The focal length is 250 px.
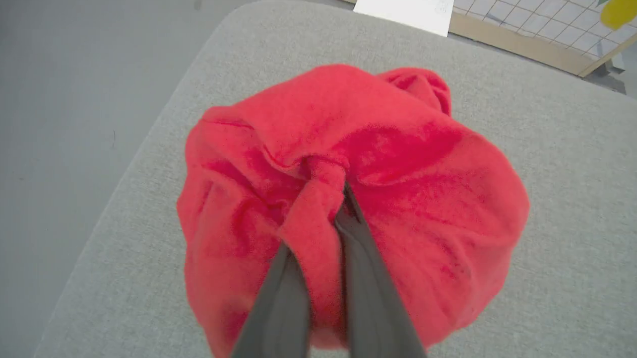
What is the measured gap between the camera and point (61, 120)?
0.613 meters

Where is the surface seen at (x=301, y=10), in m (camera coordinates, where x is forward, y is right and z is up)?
(0.267, -0.019, 0.192)

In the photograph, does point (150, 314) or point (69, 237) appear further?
point (69, 237)

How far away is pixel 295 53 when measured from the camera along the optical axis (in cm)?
23.9

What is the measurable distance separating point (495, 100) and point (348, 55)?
14.3cm

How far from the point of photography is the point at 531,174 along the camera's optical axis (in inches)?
7.60

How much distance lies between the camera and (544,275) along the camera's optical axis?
0.171m

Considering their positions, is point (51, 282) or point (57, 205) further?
point (57, 205)

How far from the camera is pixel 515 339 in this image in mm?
160

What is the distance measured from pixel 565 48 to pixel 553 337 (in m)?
0.825

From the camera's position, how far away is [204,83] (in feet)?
0.779

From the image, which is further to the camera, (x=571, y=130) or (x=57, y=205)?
(x=57, y=205)

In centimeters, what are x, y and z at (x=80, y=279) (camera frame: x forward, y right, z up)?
(19.0, -19.1, -8.1)

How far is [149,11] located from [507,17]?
3.358ft

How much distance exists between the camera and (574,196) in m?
0.188

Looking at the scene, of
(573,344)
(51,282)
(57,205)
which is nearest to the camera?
(573,344)

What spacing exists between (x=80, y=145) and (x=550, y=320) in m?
0.894

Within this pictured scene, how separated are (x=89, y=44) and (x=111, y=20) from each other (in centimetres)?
9.9

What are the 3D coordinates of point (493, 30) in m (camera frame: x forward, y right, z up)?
(0.642, 0.485, 0.410)

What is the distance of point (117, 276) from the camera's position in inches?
7.30

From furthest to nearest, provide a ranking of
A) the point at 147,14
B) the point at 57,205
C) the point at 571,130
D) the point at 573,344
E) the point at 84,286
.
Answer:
the point at 147,14, the point at 57,205, the point at 571,130, the point at 84,286, the point at 573,344

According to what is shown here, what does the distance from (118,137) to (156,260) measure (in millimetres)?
586

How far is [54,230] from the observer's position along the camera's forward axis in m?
0.537
